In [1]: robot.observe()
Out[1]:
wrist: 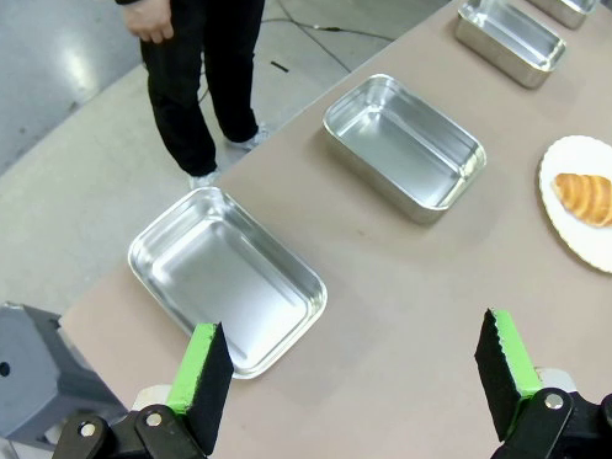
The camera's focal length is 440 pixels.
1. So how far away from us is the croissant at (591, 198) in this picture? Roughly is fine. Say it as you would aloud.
Fifty-two centimetres
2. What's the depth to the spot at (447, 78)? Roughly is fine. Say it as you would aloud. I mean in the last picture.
Sixty-four centimetres
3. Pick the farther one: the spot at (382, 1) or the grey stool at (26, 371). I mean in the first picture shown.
The spot at (382, 1)
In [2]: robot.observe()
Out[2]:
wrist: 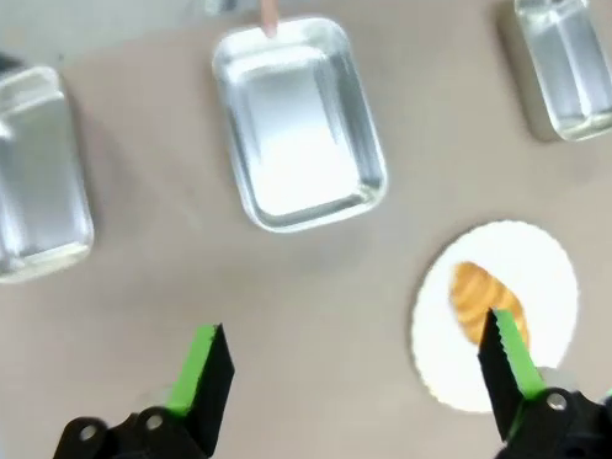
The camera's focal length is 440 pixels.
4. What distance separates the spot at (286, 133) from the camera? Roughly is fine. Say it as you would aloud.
Forty-four centimetres
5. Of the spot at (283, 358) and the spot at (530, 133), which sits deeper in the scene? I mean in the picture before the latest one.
The spot at (530, 133)
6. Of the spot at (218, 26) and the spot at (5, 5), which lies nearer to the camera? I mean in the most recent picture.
The spot at (218, 26)
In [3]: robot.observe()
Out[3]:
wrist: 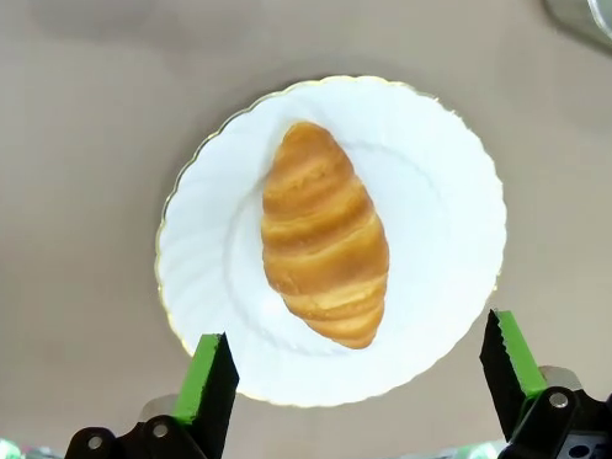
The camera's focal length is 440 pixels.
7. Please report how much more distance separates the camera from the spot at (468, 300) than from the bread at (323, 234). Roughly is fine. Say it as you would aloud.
Eight centimetres
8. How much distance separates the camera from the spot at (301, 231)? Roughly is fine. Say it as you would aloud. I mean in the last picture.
Twenty-two centimetres
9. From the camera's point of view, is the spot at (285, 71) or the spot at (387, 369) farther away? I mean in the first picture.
The spot at (285, 71)
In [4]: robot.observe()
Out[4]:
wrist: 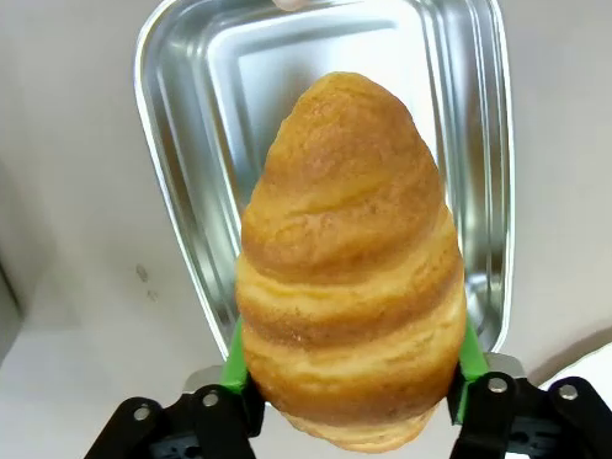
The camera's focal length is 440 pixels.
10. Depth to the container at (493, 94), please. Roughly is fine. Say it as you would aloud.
Sixteen centimetres
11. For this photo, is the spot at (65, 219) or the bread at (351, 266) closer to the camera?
The bread at (351, 266)
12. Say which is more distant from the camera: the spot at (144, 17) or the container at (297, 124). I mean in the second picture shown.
The spot at (144, 17)
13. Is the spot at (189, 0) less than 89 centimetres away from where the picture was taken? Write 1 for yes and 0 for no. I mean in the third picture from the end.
0
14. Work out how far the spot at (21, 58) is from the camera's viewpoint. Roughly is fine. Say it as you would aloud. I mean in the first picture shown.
One hundred seventy-one centimetres
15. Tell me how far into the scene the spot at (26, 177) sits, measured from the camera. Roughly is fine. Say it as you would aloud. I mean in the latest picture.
Twenty centimetres
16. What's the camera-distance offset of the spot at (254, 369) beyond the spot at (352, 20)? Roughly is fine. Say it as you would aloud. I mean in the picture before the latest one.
Six centimetres
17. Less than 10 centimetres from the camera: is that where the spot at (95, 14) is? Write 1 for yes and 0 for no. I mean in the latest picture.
0
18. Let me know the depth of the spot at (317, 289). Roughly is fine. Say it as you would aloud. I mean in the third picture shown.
Twenty-three centimetres
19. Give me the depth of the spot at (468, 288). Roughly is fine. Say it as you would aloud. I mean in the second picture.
Forty-five centimetres
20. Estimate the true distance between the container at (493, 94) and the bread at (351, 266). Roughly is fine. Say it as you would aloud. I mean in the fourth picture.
Eleven centimetres
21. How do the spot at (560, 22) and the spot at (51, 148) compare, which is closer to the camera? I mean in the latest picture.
The spot at (560, 22)
